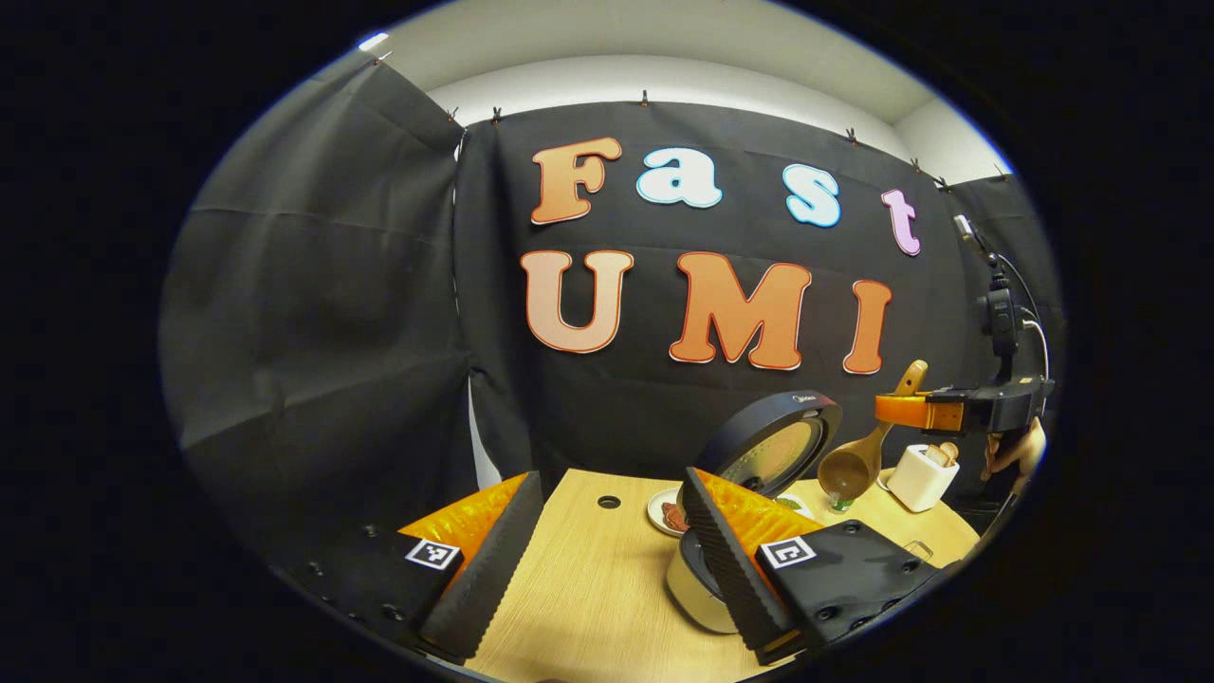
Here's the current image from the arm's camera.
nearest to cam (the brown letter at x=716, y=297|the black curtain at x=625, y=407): brown letter
